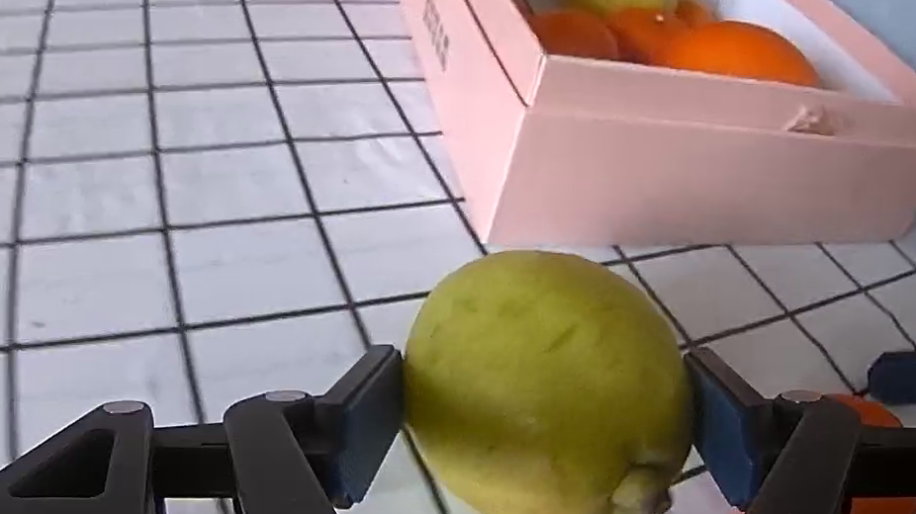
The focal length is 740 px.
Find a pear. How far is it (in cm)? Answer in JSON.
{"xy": [548, 406], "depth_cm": 11.5}
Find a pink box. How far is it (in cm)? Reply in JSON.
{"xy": [693, 165], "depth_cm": 23.7}
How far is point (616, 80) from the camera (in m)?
0.208
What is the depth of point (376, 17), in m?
0.345
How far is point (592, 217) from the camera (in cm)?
23.8
